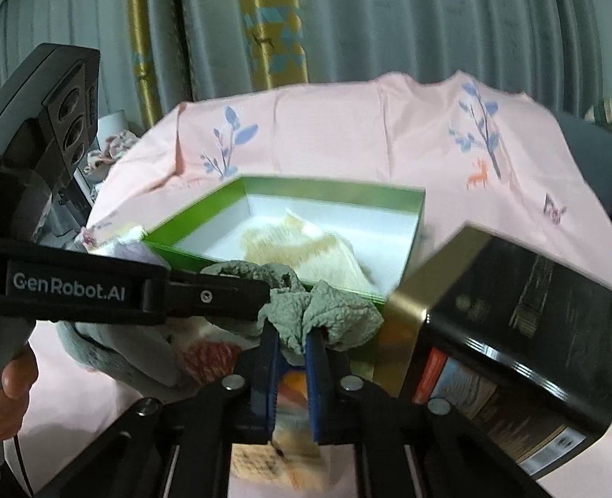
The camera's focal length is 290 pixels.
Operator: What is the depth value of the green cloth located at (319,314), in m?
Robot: Somewhere near 0.111 m.
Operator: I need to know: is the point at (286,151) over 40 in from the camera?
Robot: nope
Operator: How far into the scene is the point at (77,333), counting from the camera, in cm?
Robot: That's 15.1 cm.
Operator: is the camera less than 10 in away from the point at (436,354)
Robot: yep
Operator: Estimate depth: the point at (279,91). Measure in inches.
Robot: Its depth is about 23.8 in.
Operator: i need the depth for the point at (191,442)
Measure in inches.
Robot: The point at (191,442) sits about 1.9 in away.
